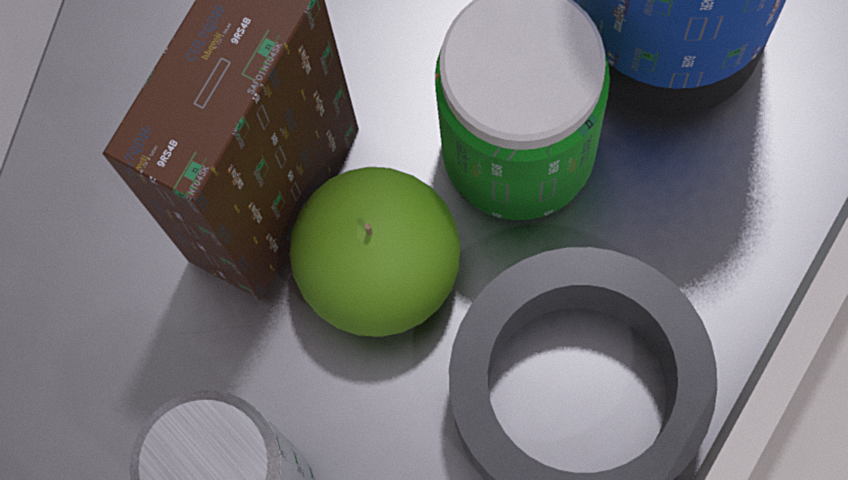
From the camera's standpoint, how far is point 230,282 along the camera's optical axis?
729 millimetres

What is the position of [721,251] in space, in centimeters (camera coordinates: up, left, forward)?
(-0.5, -12.9, 73.0)

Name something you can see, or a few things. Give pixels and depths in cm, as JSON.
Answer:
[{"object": "jar", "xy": [520, 104], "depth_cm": 62.8}]

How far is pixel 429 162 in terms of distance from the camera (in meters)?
0.745

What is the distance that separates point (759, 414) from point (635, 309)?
7.6 centimetres

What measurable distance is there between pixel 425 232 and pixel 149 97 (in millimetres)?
143

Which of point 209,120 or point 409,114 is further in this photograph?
point 409,114

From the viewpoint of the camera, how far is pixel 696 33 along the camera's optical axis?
0.643 meters

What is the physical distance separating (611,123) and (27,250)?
0.869ft

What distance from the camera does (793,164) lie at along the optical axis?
738mm

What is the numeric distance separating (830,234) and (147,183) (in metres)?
0.292

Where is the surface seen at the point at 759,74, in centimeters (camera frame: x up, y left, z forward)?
(7.4, -15.0, 74.8)

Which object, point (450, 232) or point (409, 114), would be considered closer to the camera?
point (450, 232)

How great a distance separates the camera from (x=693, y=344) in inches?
26.48

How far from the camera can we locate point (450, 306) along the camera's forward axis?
72.9cm

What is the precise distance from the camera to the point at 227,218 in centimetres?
62.0

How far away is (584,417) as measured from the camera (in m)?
0.716

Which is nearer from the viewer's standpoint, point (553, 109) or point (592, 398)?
point (553, 109)
